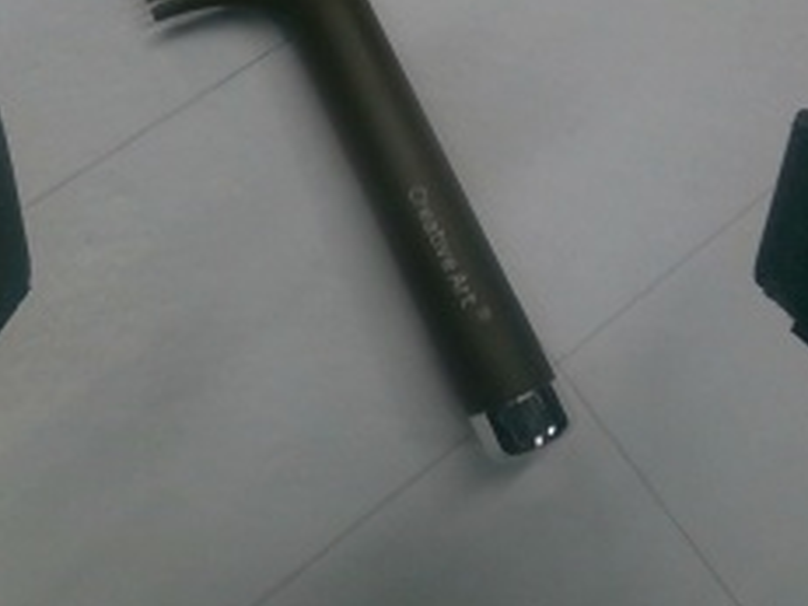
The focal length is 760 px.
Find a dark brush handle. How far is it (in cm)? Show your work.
Location: (484, 338)
Opposite edges: (384, 225), (460, 189)
Span in pixels = √((460 − 384)² + (225 − 189)²) = 84 px
Actual span ≈ 1.7 cm
Distance from the camera = focal length × actual span ÷ span in pixels = 760 × 1.7 ÷ 84 = 15.4 cm
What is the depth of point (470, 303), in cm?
14.4
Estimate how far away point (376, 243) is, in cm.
16.3
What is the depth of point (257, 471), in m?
0.15
